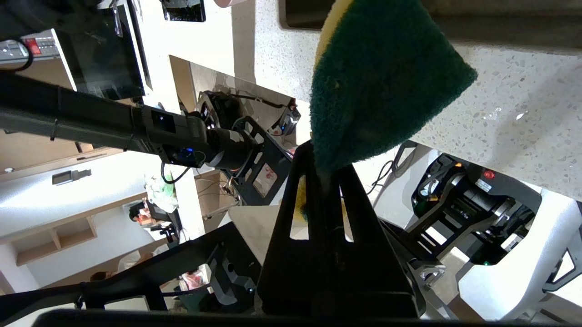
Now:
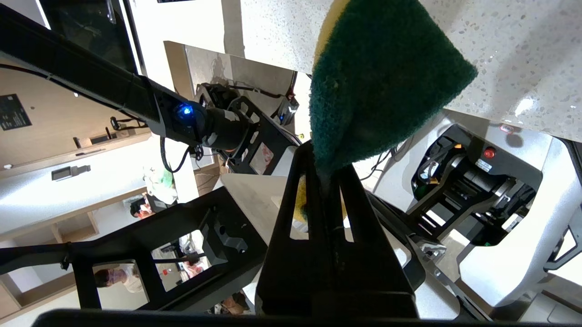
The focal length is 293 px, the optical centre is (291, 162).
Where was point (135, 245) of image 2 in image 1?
[145, 281]
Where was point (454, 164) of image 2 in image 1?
[453, 182]
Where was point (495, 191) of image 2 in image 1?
[495, 211]
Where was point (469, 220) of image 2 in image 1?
[468, 238]
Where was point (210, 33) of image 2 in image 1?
[217, 55]
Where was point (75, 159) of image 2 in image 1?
[76, 163]
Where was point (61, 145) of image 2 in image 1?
[62, 149]
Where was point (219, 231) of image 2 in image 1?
[227, 268]
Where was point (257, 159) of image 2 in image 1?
[261, 179]
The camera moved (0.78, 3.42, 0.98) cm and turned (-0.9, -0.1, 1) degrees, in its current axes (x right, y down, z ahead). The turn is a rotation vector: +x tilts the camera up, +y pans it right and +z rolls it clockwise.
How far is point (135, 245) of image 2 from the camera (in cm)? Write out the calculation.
In image 1: (145, 281)
Lens distortion: small
With the camera's turn undone = (145, 281) rotated by (0.9, 0.1, -1) degrees = (149, 278)
Disparity in y = 278 - 245 = 33 px
Pixels from centre = 278 - 162 = 116 px
Depth = (focal length * move down - pixels from centre * move ahead) / disparity = (293 * 3.42 - 116 * 0.98) / 33 = (1002.06 - 113.68) / 33 = 888.38 / 33 = 26.9 cm
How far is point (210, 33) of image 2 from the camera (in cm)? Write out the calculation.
In image 1: (217, 55)
Lens distortion: small
With the camera's turn undone = (217, 55) rotated by (0.9, 0.1, -1) degrees = (215, 51)
Disparity in y = 51 - 33 = 18 px
Pixels from centre = 51 - 162 = -111 px
Depth = (focal length * move down - pixels from centre * move ahead) / disparity = (293 * 3.42 - (-111) * 0.98) / 18 = (1002.06 - (-108.78)) / 18 = 1110.84 / 18 = 61.7 cm
